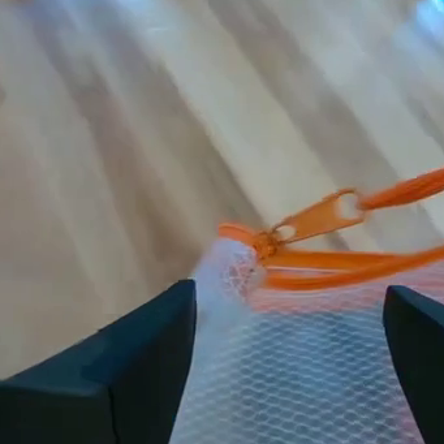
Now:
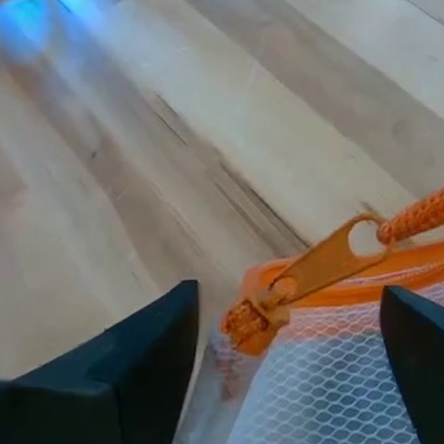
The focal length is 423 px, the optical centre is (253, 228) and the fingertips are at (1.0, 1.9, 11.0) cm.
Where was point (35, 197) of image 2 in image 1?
[13, 109]
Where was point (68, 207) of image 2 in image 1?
[47, 130]
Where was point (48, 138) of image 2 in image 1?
[40, 61]
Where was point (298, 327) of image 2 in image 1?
[252, 300]
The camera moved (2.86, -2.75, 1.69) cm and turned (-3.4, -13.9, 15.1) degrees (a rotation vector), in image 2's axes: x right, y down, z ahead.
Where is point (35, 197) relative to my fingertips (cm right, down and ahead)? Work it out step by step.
In image 1: (13, 109)
Lens distortion: small
Corrected for the turn = (13, 109) rotated by (3.4, 13.9, -15.1) degrees = (108, 144)
Parallax in x = 108 - 35 = 73 px
Pixels from centre = 108 - 253 = -145 px
Depth = (focal length × move right - pixels from centre × move ahead) / parallax = (423 × 2.86 - (-145) × 1.69) / 73 = (1209.78 - (-245.05)) / 73 = 1454.83 / 73 = 19.9 cm
Right of the camera = (x - centre x) × depth / focal length = (35 - 253) × 19.9 / 423 = -10.3 cm
Down from the camera = (y - centre y) × depth / focal length = (197 - 228) × 19.9 / 423 = -1.5 cm
Offset = (right, down, depth) - fingertips = (-10.3, -1.5, 19.9) - (1.0, 1.9, 11.0) = (-11.3, -3.4, 8.9) cm
Would the fingertips close on that exact spot? no
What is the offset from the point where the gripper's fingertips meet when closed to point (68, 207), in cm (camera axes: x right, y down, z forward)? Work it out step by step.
In image 1: (47, 130)
Lens distortion: small
Corrected for the turn = (47, 130) rotated by (3.4, 13.9, -15.1) degrees = (140, 153)
Parallax in x = 140 - 68 = 72 px
Pixels from centre = 140 - 253 = -113 px
Depth = (focal length × move right - pixels from centre × move ahead) / parallax = (423 × 2.86 - (-113) × 1.69) / 72 = (1209.78 - (-190.97)) / 72 = 1400.75 / 72 = 19.5 cm
Right of the camera = (x - centre x) × depth / focal length = (68 - 253) × 19.5 / 423 = -8.5 cm
Down from the camera = (y - centre y) × depth / focal length = (207 - 228) × 19.5 / 423 = -1.0 cm
Offset = (right, down, depth) - fingertips = (-8.5, -1.0, 19.5) - (1.0, 1.9, 11.0) = (-9.5, -2.9, 8.5) cm
Would the fingertips close on that exact spot? no
